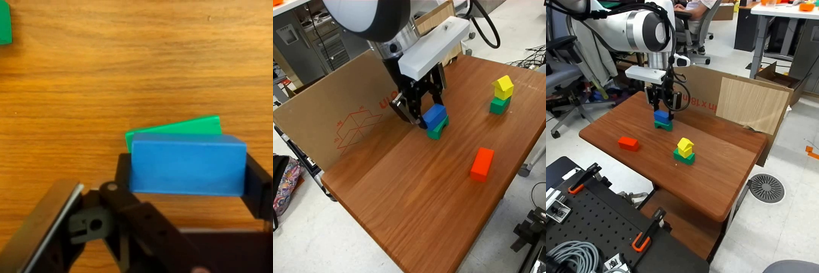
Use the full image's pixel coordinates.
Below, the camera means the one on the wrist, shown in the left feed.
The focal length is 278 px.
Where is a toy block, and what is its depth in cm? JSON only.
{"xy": [187, 165], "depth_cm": 15.1}
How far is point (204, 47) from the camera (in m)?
0.196
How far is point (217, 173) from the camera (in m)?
0.150
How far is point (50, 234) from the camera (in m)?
0.090
